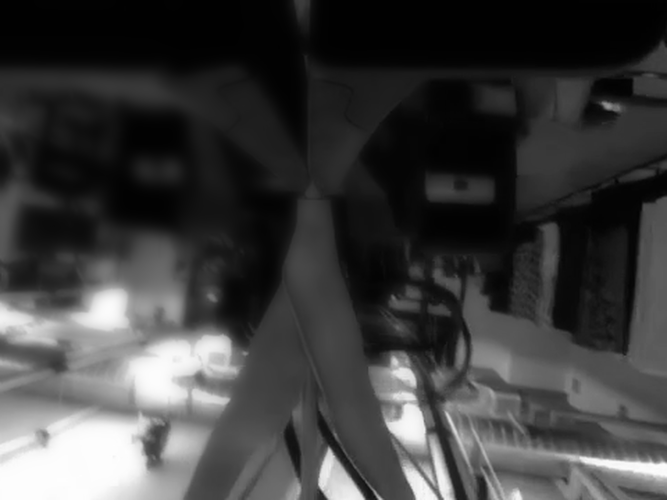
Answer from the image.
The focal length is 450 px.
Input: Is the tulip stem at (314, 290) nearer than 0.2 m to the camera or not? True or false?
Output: true
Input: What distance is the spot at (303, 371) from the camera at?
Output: Along the camera's viewing axis, the spot at (303, 371) is 0.12 m out.
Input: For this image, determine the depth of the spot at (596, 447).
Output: The distance from the camera to the spot at (596, 447) comes out to 4.05 m.
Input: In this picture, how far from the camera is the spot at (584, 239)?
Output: The spot at (584, 239) sits 4.29 m from the camera.
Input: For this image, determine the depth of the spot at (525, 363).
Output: The range from the camera to the spot at (525, 363) is 4.95 m.
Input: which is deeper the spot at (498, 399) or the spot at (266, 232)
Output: Between the spot at (498, 399) and the spot at (266, 232), the more distant from the lens is the spot at (498, 399).
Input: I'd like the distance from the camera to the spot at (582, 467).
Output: The photo places the spot at (582, 467) at a depth of 3.84 m.
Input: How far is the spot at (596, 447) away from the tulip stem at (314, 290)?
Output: As the crow flies, the spot at (596, 447) to the tulip stem at (314, 290) is 4.99 m.
